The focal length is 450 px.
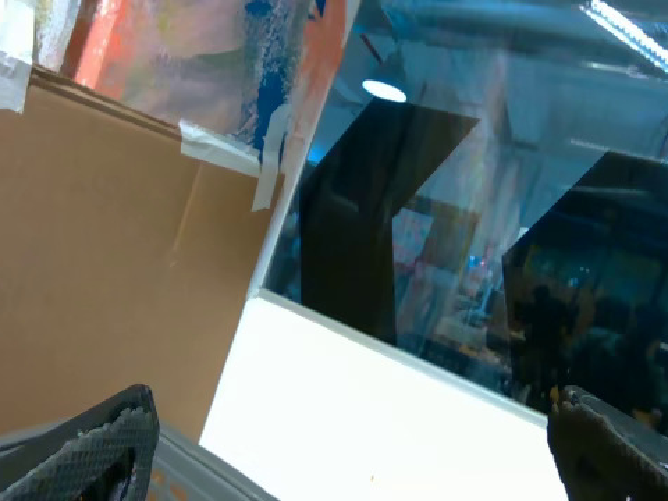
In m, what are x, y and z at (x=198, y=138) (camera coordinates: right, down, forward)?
(-0.193, -0.160, 0.652)

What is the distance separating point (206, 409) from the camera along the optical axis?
890mm

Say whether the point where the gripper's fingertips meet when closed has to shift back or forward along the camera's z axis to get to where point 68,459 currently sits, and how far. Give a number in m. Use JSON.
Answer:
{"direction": "back", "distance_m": 0.025}

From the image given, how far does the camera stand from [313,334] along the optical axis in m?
0.848

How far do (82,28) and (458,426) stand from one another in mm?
735

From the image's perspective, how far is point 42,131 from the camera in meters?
0.474

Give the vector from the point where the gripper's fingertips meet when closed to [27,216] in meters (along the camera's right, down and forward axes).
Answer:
(-0.327, -0.070, 0.392)

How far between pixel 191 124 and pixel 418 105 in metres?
0.404

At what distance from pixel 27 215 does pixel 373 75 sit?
62.1cm

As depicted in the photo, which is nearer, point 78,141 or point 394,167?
point 78,141

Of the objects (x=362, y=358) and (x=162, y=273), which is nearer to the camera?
(x=162, y=273)

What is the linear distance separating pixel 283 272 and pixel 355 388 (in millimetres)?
268

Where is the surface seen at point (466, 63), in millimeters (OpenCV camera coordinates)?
(235, -330, 785)

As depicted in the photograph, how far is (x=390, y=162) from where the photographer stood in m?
0.830

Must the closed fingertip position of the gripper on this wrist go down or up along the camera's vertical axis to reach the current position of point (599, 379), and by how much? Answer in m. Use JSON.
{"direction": "down", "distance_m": 0.161}

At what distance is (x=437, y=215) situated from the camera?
0.785 meters

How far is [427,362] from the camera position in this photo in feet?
2.517

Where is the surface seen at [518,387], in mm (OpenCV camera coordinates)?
(295, 219, 709)

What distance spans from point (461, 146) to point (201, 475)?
0.627 m

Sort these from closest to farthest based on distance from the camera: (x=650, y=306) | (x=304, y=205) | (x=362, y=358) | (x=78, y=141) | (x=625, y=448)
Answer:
(x=625, y=448), (x=78, y=141), (x=650, y=306), (x=362, y=358), (x=304, y=205)

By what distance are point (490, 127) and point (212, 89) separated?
0.453m

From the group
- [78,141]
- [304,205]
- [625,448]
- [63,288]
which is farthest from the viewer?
[304,205]

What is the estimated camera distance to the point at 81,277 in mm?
567

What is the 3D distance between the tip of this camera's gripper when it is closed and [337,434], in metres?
0.765

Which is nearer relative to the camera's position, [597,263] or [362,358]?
[597,263]

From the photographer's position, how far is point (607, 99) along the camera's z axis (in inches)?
27.02

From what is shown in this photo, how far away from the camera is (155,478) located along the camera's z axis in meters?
0.490
